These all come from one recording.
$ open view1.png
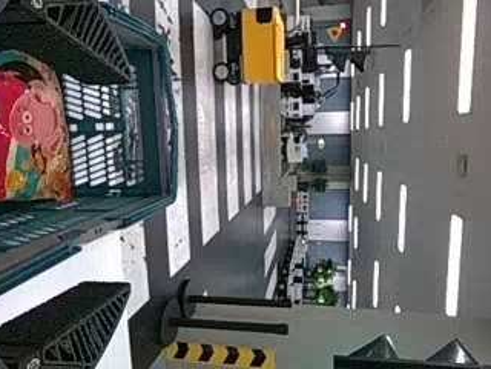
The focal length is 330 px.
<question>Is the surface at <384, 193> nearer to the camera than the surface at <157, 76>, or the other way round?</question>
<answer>the surface at <157, 76></answer>
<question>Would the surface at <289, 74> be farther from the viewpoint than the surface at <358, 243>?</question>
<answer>no</answer>
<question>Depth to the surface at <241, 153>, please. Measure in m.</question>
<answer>4.80 m</answer>
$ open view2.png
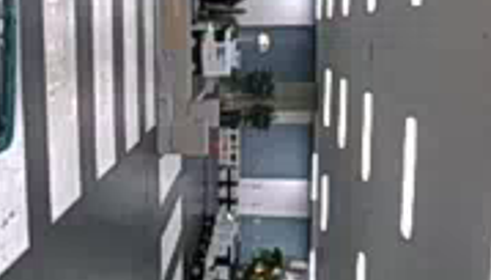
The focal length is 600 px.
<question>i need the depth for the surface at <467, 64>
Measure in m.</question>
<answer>4.87 m</answer>
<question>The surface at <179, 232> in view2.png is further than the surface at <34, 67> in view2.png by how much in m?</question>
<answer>5.86 m</answer>
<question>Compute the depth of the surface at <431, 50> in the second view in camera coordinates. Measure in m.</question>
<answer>5.82 m</answer>
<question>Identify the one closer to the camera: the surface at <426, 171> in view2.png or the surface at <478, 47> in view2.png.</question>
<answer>the surface at <478, 47> in view2.png</answer>
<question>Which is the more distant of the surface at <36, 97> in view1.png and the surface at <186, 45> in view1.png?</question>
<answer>the surface at <186, 45> in view1.png</answer>
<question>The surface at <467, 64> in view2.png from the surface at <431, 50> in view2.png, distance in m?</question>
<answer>0.98 m</answer>
